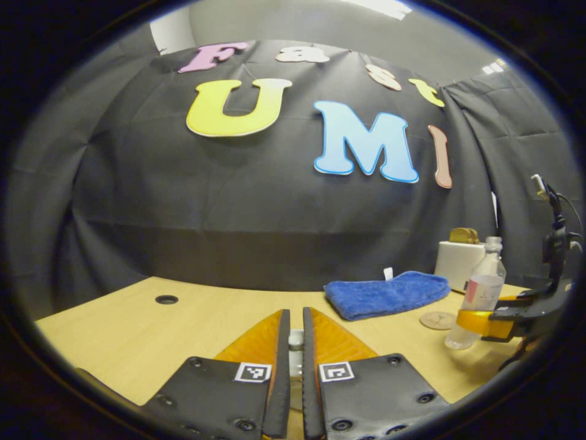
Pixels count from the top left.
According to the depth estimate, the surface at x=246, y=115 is 53 cm from the camera.
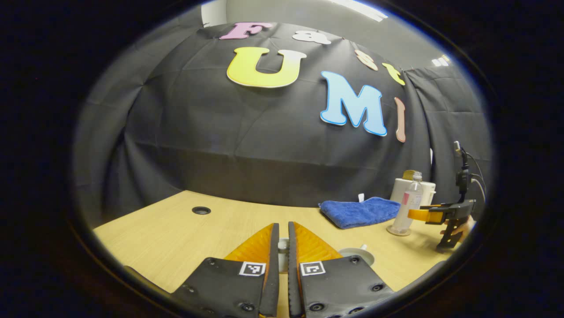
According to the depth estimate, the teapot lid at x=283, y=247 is 9 cm from the camera.
